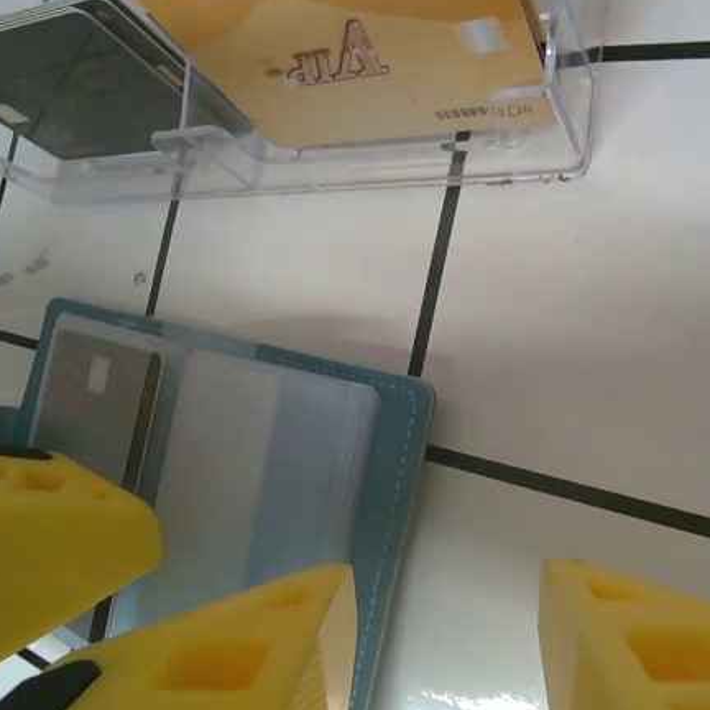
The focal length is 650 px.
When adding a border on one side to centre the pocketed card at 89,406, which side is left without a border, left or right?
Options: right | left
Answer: right
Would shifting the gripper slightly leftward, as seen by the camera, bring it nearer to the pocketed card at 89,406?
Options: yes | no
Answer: yes
